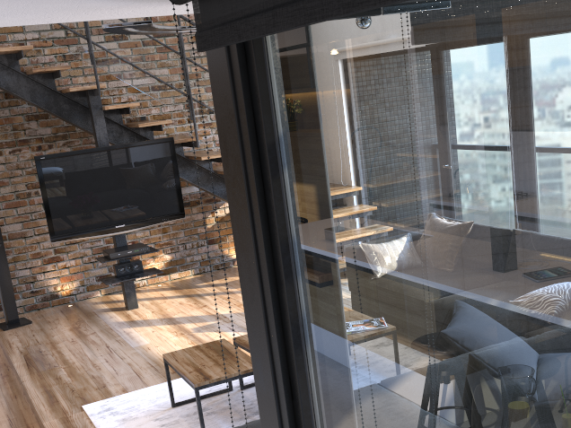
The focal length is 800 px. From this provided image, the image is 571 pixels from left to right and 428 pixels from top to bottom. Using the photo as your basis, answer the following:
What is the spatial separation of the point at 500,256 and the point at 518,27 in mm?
238

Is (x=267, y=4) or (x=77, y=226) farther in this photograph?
(x=77, y=226)

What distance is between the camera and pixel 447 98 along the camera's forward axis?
34.8 inches

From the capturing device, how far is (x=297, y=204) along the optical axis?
129 centimetres

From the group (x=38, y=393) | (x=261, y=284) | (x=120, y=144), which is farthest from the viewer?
(x=120, y=144)

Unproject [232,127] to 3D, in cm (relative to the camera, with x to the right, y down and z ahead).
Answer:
(-9, -15, 138)

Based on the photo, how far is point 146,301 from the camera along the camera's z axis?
302 inches

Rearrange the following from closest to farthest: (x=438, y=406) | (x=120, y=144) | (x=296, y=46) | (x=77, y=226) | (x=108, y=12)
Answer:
(x=438, y=406) → (x=296, y=46) → (x=108, y=12) → (x=77, y=226) → (x=120, y=144)

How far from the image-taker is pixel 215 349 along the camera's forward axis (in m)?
4.82

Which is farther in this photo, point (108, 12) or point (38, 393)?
point (38, 393)

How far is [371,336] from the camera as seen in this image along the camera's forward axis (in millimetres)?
1145

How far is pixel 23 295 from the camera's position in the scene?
308 inches

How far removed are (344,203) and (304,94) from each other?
18 centimetres

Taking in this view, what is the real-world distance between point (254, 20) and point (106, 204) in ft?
20.5

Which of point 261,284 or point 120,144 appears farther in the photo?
point 120,144

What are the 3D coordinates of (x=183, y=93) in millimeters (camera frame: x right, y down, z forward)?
(-903, -1068, 7285)

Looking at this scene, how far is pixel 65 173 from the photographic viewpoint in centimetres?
695

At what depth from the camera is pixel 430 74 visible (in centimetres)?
90

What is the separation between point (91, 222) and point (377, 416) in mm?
6197

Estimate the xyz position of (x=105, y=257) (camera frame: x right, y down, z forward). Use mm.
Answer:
(-1596, 396, 7197)

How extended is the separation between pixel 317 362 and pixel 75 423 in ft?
12.9

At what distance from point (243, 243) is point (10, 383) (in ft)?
17.2

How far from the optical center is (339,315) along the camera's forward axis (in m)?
1.23
